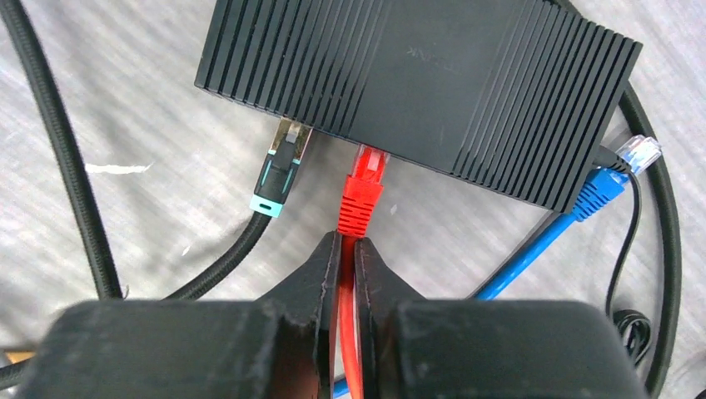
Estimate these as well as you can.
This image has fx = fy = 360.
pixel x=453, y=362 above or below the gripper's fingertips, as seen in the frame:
below
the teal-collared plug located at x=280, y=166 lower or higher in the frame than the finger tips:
higher
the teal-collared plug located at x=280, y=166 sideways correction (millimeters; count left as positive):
+22
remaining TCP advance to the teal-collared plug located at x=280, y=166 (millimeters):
6
